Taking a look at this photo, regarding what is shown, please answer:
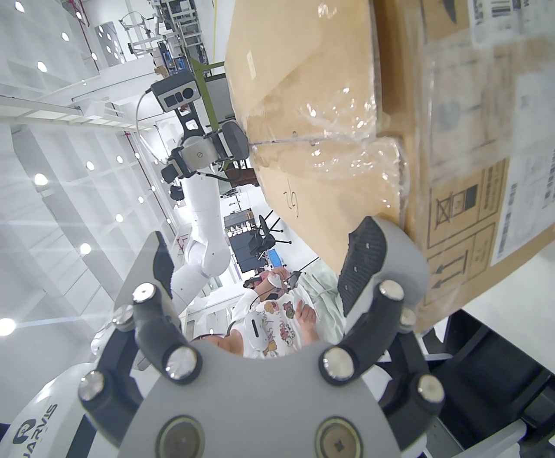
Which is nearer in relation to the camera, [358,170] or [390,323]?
[390,323]

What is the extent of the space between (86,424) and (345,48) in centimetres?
45.4

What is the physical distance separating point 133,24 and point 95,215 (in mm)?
4655

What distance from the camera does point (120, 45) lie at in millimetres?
4896

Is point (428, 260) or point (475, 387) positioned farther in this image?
point (475, 387)

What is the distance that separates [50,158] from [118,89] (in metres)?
2.076

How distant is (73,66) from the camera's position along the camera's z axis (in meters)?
4.601

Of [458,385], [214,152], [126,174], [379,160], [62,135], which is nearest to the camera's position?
[379,160]

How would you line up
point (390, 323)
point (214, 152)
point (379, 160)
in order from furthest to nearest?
1. point (214, 152)
2. point (379, 160)
3. point (390, 323)

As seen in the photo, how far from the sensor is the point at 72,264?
3880mm

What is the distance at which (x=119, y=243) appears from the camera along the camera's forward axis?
501.2 centimetres

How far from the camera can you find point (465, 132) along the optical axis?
75 mm

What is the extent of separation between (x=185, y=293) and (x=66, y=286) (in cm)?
486.5

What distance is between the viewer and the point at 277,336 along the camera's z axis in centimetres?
70.7

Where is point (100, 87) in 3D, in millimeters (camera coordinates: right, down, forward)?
(-3786, -2968, 4355)

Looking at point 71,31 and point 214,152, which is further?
point 71,31

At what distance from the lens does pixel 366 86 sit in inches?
3.06

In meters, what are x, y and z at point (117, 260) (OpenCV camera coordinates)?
(-3.648, 0.974, 4.824)

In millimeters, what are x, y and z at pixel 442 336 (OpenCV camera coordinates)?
(478, 323, 528)

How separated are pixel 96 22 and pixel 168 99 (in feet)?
25.341

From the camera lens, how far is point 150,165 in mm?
6550

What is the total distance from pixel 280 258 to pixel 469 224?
14.023ft

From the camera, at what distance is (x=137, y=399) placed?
6.0 centimetres
